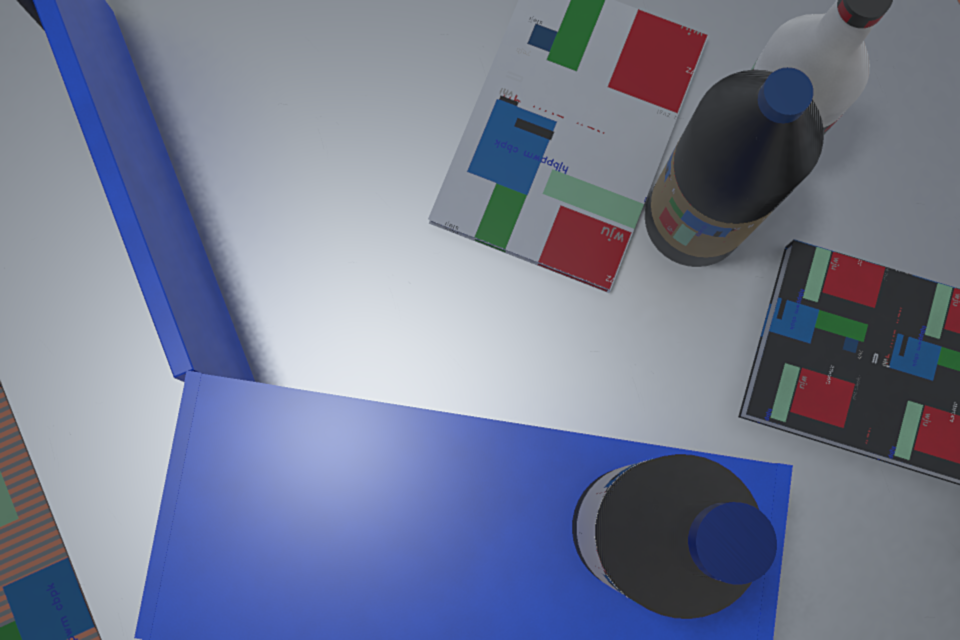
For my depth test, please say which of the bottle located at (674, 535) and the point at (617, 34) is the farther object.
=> The point at (617, 34).
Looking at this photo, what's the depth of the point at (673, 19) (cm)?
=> About 103.9 cm.
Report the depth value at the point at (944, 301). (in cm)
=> About 96.8 cm.
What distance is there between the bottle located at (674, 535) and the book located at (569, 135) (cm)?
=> About 58.3 cm.
